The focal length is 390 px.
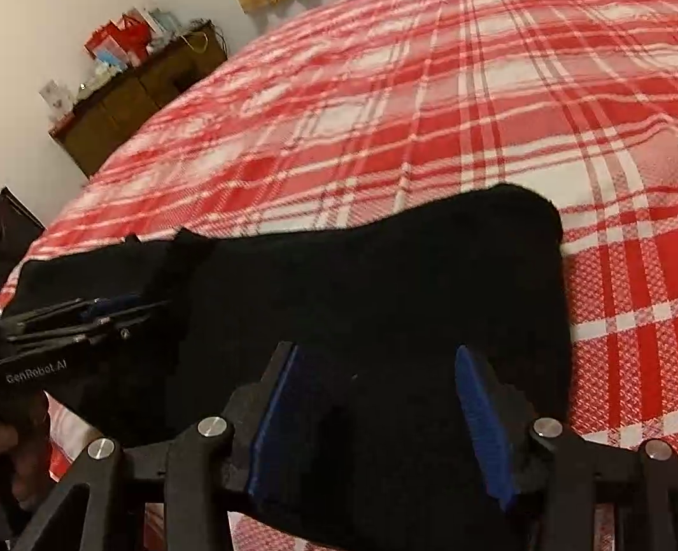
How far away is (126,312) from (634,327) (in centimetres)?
23.5

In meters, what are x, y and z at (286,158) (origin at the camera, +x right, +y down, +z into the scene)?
(-0.046, -0.100, 0.322)

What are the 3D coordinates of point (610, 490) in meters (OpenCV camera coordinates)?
(0.053, 0.045, 0.056)

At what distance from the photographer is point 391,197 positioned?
8.48 inches

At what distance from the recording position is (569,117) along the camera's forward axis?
0.618 feet

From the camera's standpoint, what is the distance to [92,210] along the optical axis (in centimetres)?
51.3

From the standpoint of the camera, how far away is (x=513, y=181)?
0.583 ft

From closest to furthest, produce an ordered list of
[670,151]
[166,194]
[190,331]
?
1. [670,151]
2. [190,331]
3. [166,194]

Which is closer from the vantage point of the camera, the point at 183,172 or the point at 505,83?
the point at 505,83

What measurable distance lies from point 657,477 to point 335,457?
0.093 metres

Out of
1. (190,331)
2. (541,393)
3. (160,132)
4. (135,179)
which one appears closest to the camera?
(541,393)

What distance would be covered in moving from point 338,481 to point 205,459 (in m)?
0.058

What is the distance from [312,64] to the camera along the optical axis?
53.5 centimetres

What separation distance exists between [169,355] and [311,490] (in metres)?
0.117

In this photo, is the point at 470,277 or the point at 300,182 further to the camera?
the point at 300,182

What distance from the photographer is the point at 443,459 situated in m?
0.106

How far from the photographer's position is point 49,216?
177.0 centimetres

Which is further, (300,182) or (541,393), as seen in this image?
(300,182)

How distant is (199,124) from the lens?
1.887 ft

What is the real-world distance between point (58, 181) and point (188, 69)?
1043 millimetres

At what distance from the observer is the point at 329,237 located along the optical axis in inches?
7.44

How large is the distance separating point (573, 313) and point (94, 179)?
2.561ft

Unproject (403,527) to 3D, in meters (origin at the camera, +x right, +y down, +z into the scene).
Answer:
(0.017, 0.075, 0.097)
